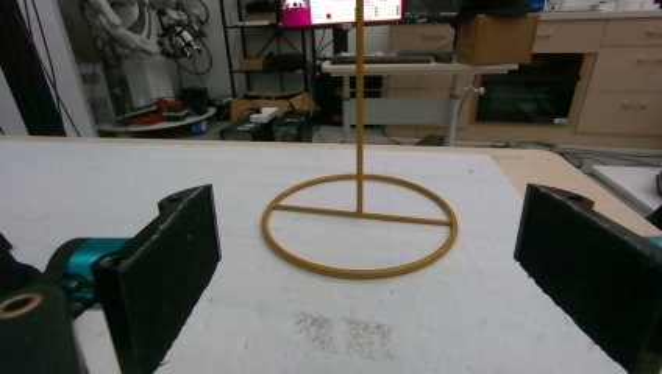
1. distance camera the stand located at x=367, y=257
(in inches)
Around 9.1in
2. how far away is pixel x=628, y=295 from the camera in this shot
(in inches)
Around 2.5in
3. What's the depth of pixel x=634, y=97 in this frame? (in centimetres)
Around 213.9cm
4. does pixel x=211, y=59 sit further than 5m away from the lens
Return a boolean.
False
